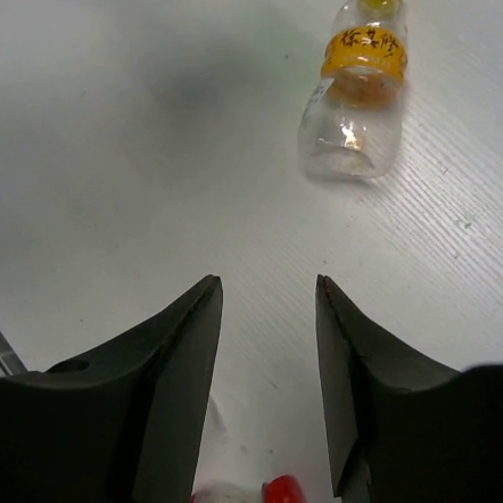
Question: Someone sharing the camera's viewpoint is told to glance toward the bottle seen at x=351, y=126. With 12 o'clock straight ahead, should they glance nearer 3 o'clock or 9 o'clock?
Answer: 3 o'clock.

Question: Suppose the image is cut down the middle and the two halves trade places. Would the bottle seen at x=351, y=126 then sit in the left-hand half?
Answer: Yes.

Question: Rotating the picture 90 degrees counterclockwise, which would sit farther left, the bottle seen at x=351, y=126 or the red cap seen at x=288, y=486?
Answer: The bottle.

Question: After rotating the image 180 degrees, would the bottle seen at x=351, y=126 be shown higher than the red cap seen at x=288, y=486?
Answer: No.

